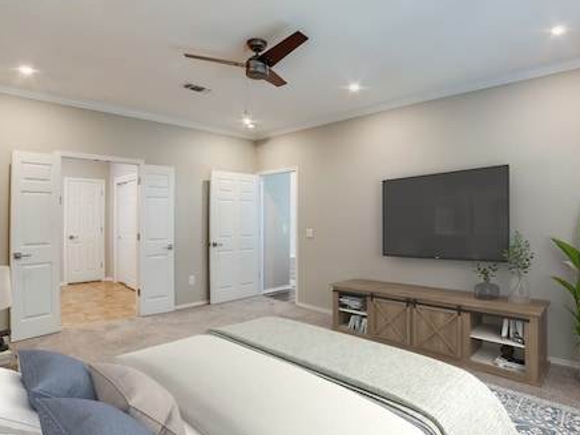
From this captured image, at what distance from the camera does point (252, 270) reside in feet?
20.1

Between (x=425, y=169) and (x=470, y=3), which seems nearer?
(x=470, y=3)

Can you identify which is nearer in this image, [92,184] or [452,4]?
[452,4]

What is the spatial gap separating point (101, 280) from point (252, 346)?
696 centimetres

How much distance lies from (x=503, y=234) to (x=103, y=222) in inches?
291

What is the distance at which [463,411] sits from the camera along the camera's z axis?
1.42 metres

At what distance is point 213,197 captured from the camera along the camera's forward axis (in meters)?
5.64

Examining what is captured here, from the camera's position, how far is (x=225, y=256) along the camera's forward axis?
5785 millimetres

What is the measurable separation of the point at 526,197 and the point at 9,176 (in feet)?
17.1

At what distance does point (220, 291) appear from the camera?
18.8ft

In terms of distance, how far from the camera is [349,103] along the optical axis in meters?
4.42

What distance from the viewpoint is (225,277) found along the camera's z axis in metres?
5.78

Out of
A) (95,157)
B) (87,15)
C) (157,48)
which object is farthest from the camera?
(95,157)

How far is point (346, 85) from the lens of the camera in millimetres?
3857

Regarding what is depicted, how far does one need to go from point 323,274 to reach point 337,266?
0.88ft

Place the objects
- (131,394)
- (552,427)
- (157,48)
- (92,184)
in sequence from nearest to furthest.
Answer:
(131,394) < (552,427) < (157,48) < (92,184)

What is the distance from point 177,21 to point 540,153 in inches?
125

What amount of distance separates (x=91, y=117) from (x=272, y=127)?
7.56ft

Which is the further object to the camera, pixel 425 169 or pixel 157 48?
pixel 425 169

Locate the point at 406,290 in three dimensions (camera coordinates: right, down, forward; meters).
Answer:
(1.19, 0.74, 3.74)

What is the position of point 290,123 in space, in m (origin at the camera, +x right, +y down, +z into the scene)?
(0.03, -1.34, 5.34)

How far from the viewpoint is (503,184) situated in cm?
330

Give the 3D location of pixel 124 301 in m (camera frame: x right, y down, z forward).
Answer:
(-2.55, 1.30, 6.09)
